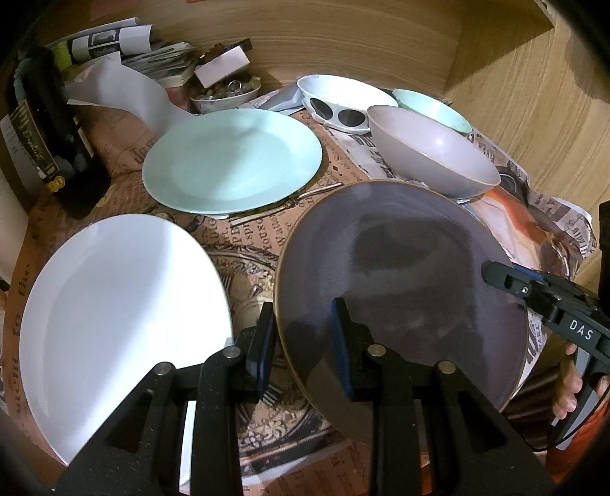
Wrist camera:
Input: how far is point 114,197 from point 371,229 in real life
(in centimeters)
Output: 24.5 cm
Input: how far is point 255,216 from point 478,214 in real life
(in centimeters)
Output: 22.7 cm
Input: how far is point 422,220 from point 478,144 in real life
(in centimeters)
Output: 34.3 cm
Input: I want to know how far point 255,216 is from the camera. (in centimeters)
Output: I'd estimate 17.6 cm.
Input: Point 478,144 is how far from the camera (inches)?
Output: Maybe 13.1 in.
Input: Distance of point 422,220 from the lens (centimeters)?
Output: 17.4 cm from the camera.
